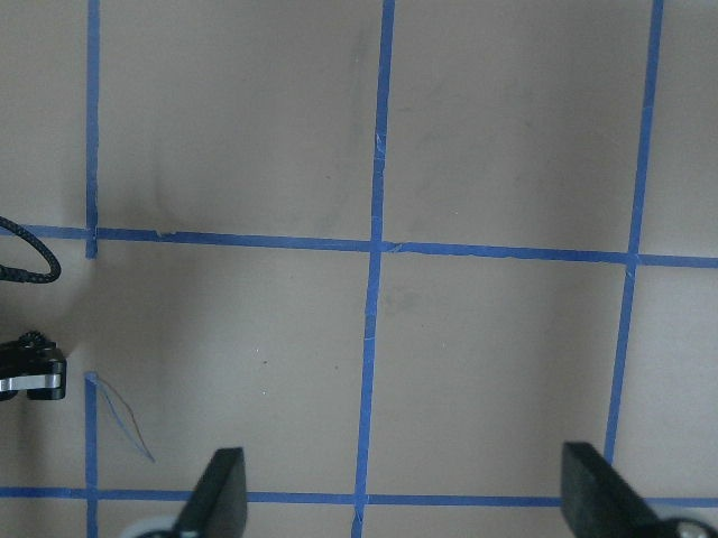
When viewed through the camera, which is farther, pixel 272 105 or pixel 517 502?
pixel 517 502

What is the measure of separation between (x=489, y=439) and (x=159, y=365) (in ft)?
1.030

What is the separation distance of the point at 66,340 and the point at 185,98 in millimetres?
237

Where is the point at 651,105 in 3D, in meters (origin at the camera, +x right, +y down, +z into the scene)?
(0.257, -0.144, 0.466)

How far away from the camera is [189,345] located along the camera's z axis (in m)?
0.466

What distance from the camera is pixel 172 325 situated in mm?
462

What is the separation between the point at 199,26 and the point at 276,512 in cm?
44.2

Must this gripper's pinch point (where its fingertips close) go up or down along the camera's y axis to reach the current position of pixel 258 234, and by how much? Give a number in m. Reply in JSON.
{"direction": "up", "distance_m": 0.087}

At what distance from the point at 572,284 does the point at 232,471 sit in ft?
1.372

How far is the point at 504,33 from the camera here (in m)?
0.450

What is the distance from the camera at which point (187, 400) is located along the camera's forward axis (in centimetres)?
47.1

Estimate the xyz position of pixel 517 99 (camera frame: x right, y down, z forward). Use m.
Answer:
(0.134, -0.147, 0.458)

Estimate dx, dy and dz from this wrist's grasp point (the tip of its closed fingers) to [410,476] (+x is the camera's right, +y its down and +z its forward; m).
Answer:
(0.031, 0.142, 0.334)

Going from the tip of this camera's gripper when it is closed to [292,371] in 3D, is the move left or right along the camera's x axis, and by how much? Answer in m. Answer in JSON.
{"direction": "left", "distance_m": 0.078}

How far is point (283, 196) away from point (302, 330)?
0.397ft

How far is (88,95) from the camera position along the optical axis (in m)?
0.435

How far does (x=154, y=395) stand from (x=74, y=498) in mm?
125

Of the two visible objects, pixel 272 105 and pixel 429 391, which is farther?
pixel 429 391

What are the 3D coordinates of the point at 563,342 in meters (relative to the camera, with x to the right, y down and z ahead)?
(0.186, 0.073, 0.488)

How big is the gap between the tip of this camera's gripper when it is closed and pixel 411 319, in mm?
318

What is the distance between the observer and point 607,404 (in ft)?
1.634

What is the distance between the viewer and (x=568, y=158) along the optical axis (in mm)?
467

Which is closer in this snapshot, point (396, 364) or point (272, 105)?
point (272, 105)

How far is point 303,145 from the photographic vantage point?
45.1 centimetres

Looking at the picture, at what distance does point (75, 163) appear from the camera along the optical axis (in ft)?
1.445
